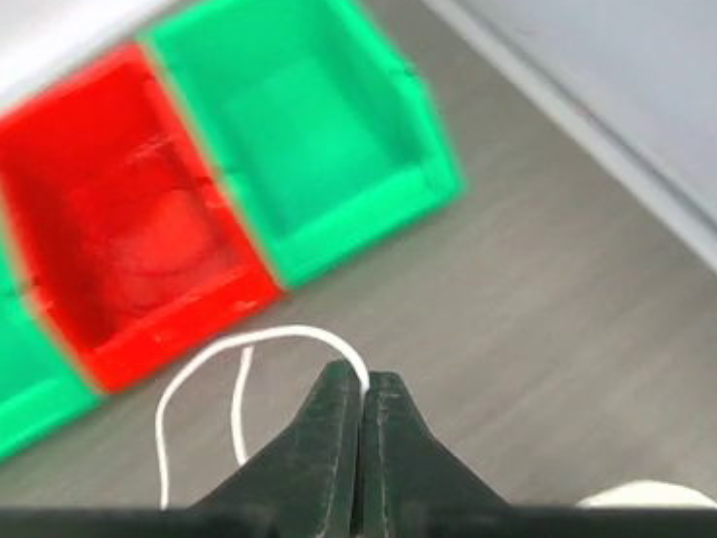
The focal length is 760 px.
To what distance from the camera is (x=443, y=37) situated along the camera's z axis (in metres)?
0.532

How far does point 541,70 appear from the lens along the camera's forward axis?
20.89 inches

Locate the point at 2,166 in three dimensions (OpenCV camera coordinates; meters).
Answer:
(-0.217, -0.063, 0.471)

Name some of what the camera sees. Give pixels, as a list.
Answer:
- white cable (278, 331)

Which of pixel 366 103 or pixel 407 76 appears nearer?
pixel 407 76

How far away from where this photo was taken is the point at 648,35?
1.430 ft

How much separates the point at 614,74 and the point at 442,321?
0.653ft

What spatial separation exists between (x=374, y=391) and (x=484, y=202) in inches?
13.99

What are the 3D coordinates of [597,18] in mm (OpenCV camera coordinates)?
(148, -154, 471)

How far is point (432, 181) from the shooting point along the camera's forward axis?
0.435m

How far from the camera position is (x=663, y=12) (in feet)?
1.352

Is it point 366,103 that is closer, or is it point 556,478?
point 556,478

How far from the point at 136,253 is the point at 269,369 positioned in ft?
0.412

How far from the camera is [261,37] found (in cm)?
50.8

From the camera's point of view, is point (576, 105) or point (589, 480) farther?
point (576, 105)

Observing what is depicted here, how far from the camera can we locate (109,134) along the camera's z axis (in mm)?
510

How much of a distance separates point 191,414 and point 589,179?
0.911 feet

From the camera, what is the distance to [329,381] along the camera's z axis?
0.133 meters
